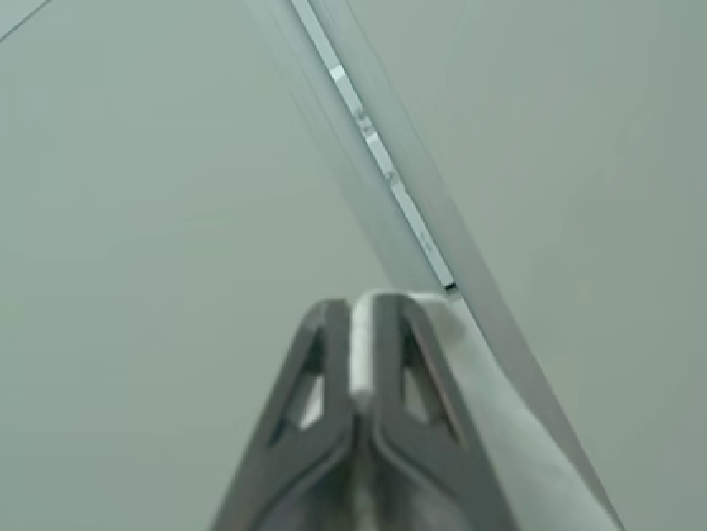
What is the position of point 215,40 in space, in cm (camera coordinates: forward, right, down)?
(60.2, -10.3, -16.7)

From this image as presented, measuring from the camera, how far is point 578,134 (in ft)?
1.73

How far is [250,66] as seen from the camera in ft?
1.95

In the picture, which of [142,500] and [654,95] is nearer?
[654,95]

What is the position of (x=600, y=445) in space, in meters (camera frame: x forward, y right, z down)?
(0.552, 0.166, 0.122)

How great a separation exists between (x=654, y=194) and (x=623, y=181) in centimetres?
2.1

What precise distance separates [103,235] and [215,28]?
7.37 inches

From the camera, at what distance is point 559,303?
0.55 meters

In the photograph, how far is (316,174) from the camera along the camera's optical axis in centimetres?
58.7

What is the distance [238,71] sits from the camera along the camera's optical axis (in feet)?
1.97

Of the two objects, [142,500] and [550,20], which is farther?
[142,500]

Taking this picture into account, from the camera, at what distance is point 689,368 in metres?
0.53

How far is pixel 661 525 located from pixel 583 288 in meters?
0.17

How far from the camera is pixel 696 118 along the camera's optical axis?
1.645 ft

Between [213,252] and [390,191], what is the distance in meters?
0.15

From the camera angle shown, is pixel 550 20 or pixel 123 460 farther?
pixel 123 460

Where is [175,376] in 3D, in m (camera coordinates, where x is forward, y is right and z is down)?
(0.640, -0.141, 0.088)

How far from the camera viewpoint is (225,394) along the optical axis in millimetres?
627

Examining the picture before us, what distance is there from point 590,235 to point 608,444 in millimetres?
142

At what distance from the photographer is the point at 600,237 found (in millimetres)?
532

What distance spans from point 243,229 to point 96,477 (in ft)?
0.82
